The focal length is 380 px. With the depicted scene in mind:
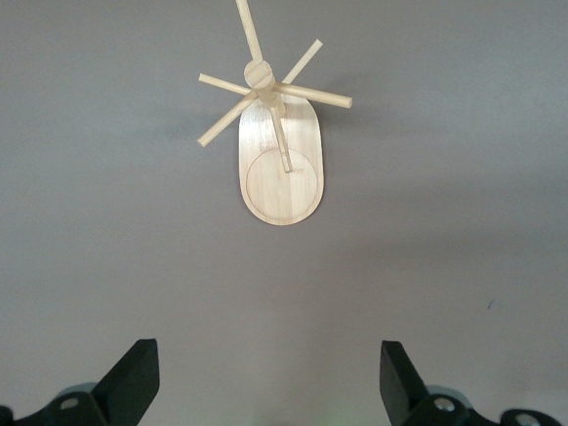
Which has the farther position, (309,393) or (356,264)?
(309,393)

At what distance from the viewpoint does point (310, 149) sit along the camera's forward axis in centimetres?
61.5

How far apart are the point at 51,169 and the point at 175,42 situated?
0.30m

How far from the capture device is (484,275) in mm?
643

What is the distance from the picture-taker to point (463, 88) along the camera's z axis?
1.966ft

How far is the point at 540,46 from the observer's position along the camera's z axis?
0.58 m

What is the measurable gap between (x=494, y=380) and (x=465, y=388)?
0.179ft

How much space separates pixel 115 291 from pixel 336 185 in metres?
0.43

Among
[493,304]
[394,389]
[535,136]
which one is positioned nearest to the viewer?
[394,389]

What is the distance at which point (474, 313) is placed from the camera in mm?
655

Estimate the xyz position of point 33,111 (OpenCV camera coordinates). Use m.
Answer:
(-0.413, -0.167, 0.632)

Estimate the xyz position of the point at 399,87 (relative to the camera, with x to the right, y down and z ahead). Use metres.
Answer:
(0.185, -0.201, 0.603)

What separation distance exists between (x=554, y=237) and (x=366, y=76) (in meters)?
0.42

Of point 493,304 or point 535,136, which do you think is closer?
point 535,136

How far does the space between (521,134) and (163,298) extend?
66.9 centimetres

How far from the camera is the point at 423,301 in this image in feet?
2.15

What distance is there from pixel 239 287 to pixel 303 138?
0.28 m

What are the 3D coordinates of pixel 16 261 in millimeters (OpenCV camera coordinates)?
(-475, 87, 675)

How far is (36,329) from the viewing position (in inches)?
27.33

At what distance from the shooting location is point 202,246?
657mm

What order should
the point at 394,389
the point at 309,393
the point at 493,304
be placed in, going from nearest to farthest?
1. the point at 394,389
2. the point at 493,304
3. the point at 309,393

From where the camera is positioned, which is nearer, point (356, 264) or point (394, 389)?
point (394, 389)

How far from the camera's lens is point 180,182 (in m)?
0.64
